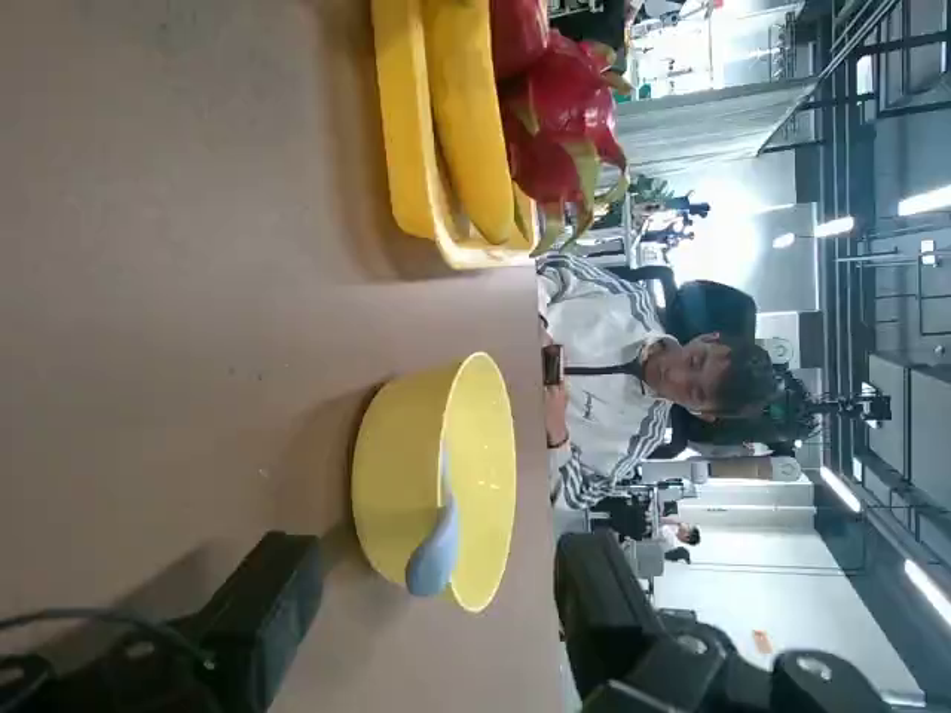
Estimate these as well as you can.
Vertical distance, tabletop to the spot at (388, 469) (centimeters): 2.3
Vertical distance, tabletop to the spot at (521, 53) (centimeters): 5.8
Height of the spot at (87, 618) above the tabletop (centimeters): 0.0
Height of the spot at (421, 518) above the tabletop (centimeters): 3.8
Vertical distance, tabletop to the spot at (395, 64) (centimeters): 1.5
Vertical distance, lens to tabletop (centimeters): 13.1
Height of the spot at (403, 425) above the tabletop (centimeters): 2.8
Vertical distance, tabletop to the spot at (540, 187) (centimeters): 5.3
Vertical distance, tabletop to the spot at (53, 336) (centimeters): 0.0
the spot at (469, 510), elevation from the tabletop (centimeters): 2.6
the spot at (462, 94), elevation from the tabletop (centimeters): 3.0
